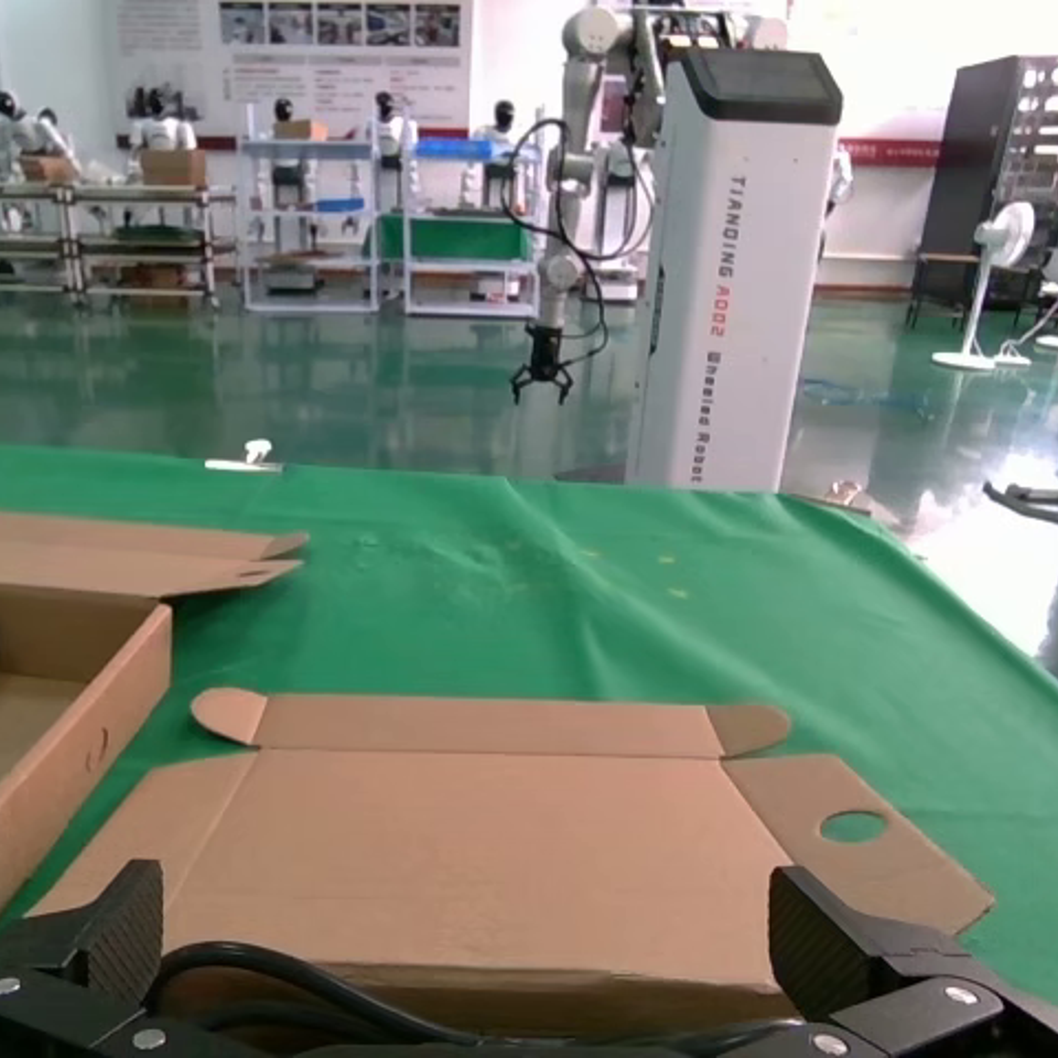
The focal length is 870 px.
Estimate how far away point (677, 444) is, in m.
1.561
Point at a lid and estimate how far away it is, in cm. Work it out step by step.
Pixel: (479, 827)
Edges: (121, 803), (957, 864)
Size in the image = sqrt((957 - 121)^2 + (864 - 803)^2) = 838 px
Physical size: about 34.4 cm
Distance = focal length * physical size / size in the image = 870 * 34.4 / 838 = 35.7 cm
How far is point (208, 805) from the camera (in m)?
0.368
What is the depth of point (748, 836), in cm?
34.6
